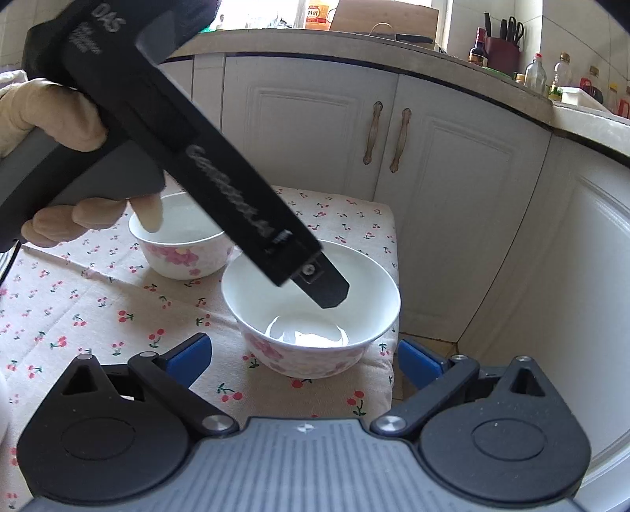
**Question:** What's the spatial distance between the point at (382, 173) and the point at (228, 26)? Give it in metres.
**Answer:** ~0.971 metres

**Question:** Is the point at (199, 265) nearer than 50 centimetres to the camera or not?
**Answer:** Yes

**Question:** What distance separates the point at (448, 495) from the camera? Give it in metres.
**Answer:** ~0.035 metres

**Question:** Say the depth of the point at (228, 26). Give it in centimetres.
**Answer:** ~86.5 centimetres

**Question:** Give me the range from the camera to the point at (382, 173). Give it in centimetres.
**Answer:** ~59.4 centimetres

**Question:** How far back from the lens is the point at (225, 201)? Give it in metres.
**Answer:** ~0.089 metres

